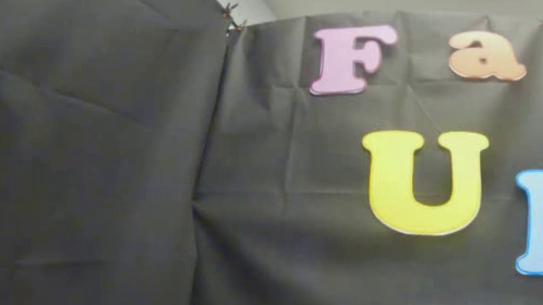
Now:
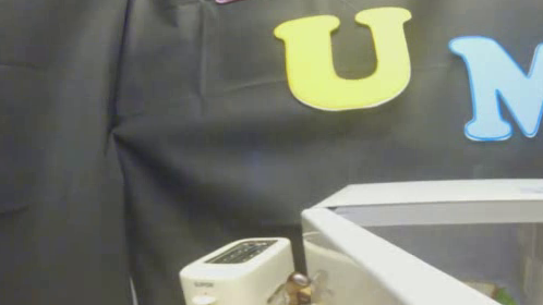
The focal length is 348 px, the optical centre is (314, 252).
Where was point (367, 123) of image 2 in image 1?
[432, 246]
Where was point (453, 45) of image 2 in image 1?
[519, 178]
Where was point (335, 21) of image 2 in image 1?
[419, 139]
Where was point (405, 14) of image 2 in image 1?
[483, 141]
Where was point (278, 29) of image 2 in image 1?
[366, 139]
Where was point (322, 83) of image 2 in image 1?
[400, 205]
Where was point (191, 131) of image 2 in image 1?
[272, 223]
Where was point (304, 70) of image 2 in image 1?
[386, 189]
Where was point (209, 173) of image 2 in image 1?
[282, 267]
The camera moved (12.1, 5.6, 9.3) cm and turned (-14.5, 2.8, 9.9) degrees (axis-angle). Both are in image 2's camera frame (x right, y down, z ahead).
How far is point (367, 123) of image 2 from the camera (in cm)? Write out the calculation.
In image 1: (432, 246)
Lens distortion: too large to triangulate
Depth by eye ≈ 76.4 cm
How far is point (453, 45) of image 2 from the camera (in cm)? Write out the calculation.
In image 1: (519, 178)
Lens distortion: too large to triangulate
Depth by eye ≈ 66.7 cm
